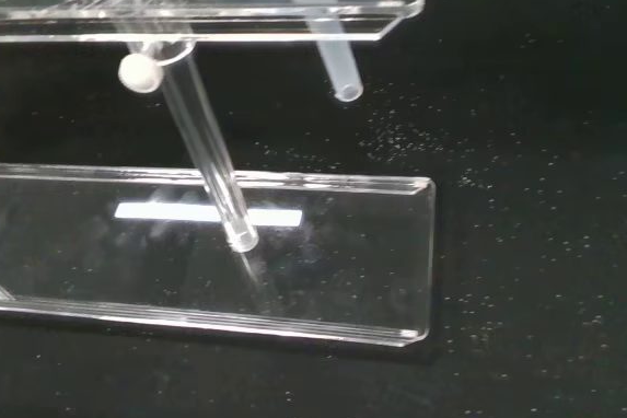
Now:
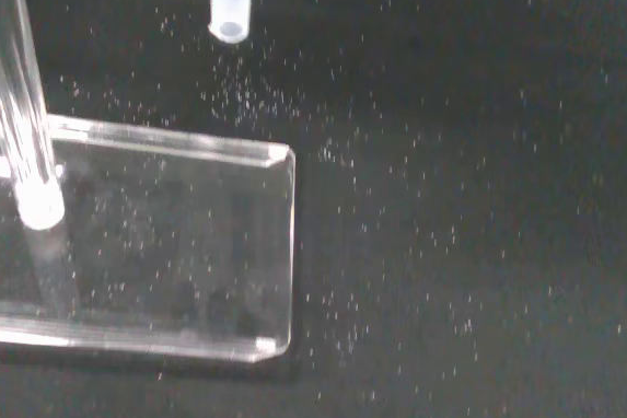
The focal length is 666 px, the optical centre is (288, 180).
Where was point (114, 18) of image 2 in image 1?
[294, 92]
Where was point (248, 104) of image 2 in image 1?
[399, 146]
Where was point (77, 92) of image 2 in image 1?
[267, 152]
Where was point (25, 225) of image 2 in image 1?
[232, 250]
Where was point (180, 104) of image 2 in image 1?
[343, 152]
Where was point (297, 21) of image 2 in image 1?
[441, 71]
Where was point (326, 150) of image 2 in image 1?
[466, 177]
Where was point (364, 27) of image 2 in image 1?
[504, 68]
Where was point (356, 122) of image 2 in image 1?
[493, 150]
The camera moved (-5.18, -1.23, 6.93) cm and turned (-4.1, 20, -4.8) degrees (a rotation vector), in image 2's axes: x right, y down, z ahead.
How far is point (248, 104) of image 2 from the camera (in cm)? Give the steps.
Match in image 1: (399, 146)
Lens distortion: small
Corrected for the turn = (399, 146) rotated by (4.1, -20, 4.8) degrees = (169, 97)
Parallax in x = 169 - 248 = -79 px
Pixels from centre = 169 - 288 = -119 px
Depth = (focal length * move right - pixels from centre * move ahead) / parallax = (666 * (-5.18) - (-119) * 6.93) / (-79) = (-3449.88 - (-824.67)) / (-79) = -2625.21 / (-79) = 33.2 cm
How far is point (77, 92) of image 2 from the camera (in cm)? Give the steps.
Match in image 1: (267, 152)
Lens distortion: small
Corrected for the turn = (267, 152) rotated by (4.1, -20, 4.8) degrees = (26, 87)
Parallax in x = 26 - 77 = -51 px
Pixels from centre = 26 - 288 = -262 px
Depth = (focal length * move right - pixels from centre * move ahead) / parallax = (666 * (-5.18) - (-262) * 6.93) / (-51) = (-3449.88 - (-1815.66)) / (-51) = -1634.22 / (-51) = 32.0 cm
